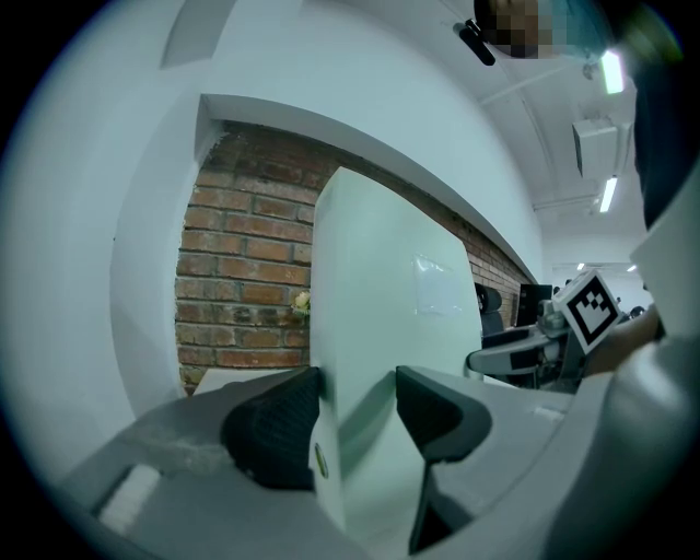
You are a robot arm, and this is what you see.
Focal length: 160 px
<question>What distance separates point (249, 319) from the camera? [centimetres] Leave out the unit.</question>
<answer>37.3</answer>
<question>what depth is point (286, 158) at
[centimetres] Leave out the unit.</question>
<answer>39.9</answer>
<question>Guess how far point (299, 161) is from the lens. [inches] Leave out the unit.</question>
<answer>16.4</answer>
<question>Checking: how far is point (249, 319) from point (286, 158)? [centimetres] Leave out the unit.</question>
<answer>47.1</answer>
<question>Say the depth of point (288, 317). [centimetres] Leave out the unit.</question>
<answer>41.9</answer>
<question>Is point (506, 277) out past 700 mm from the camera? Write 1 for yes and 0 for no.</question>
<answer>1</answer>
